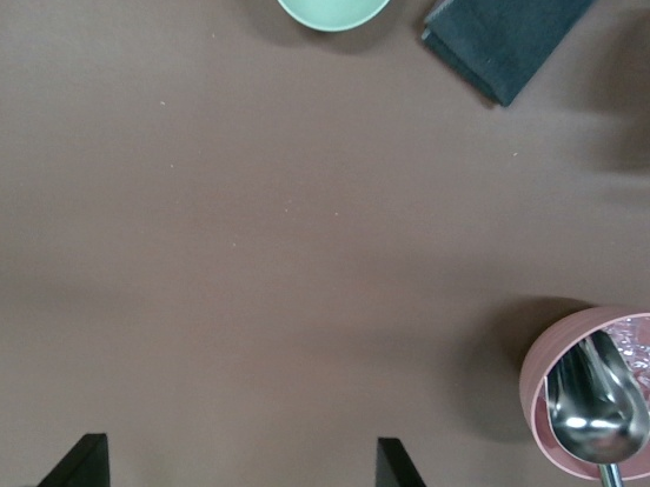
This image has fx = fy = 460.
Q: What three-part shift, in the hand's frame, reaches the green bowl near <342, 18>, in mm? Use a full sentence.
A: Seen from the gripper's frame, the fingertips reach the green bowl near <342, 18> by moving 73 millimeters to the right, 269 millimeters up and 280 millimeters forward.
Q: What's the forward offset of the pink cup near <564, 333> from the fingertips along the tool axis, in mm? Use a full sentence.
A: The forward distance from the fingertips along the tool axis to the pink cup near <564, 333> is 299 millimeters.
Q: The pink cup near <564, 333> - right of the hand or not?
A: yes
